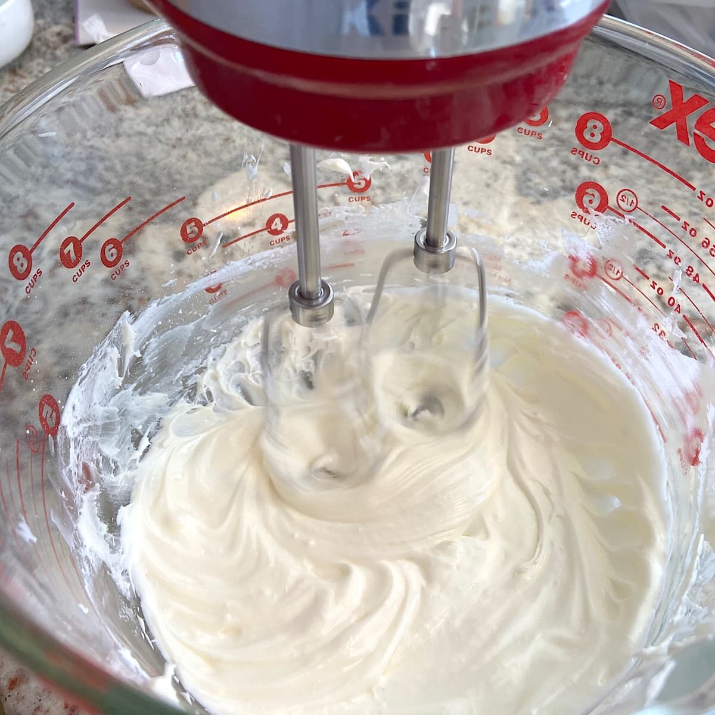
> whether the spot at pixel (279, 28) is farther from the viewer than the beater shaft at (308, 243)
Yes or no?
No.
> whether the spot at pixel (602, 342) is farther from the viewer than the spot at pixel (113, 81)
Yes or no?
Yes.
> the depth at the spot at pixel (72, 319)?
43.3 cm.
